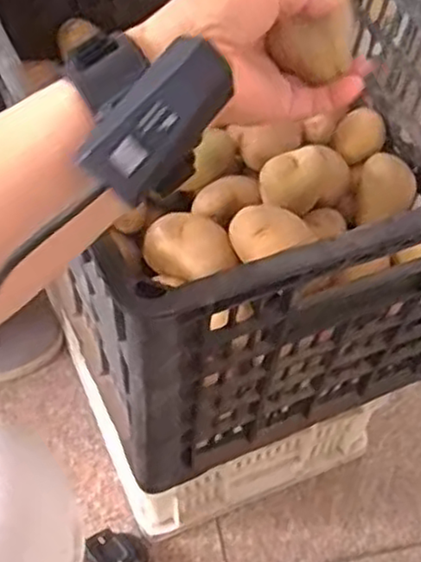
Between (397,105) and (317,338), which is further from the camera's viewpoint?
(397,105)

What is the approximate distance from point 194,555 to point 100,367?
30.6 centimetres

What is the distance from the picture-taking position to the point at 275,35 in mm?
417

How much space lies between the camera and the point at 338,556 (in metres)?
0.821

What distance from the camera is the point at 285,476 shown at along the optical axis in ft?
2.796

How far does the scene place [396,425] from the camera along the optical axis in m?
0.930

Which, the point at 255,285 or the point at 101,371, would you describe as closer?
the point at 255,285

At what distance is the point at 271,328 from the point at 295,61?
0.163 metres

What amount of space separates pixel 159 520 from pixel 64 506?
393mm

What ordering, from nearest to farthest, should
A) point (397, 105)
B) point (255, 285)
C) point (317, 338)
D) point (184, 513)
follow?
1. point (255, 285)
2. point (317, 338)
3. point (397, 105)
4. point (184, 513)

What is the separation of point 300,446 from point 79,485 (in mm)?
295

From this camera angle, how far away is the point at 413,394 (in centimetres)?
95.8

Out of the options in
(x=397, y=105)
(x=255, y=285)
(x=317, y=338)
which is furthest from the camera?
(x=397, y=105)

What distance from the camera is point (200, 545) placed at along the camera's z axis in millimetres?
821

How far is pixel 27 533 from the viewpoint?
400 millimetres

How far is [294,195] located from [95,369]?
25.9 cm

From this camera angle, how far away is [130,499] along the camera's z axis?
2.667ft

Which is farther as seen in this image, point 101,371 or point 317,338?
point 101,371

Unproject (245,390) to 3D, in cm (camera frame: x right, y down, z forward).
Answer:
(2.7, 8.7, 52.8)

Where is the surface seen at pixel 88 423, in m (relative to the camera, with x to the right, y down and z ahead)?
(-0.168, 0.199, 0.929)

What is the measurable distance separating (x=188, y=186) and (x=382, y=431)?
1.628 ft

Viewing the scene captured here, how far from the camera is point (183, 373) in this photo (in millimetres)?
453

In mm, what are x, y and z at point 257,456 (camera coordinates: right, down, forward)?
(55, 208, 784)
